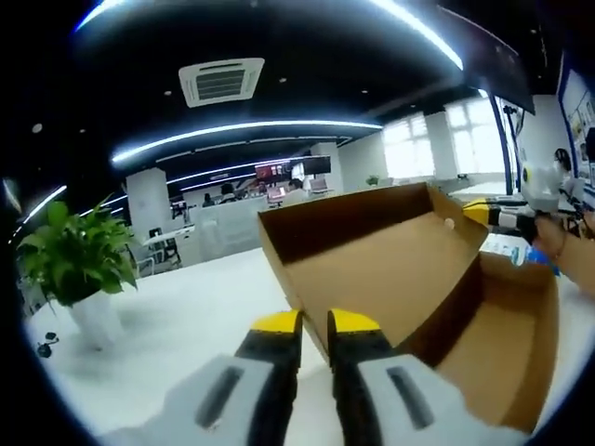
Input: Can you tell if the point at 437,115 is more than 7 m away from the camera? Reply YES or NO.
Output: NO
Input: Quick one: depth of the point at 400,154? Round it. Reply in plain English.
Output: In camera coordinates, the point at 400,154 has a depth of 4.6 m.
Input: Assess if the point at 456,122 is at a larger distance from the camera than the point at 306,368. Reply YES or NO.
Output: YES
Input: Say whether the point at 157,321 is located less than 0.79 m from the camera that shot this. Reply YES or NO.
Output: YES
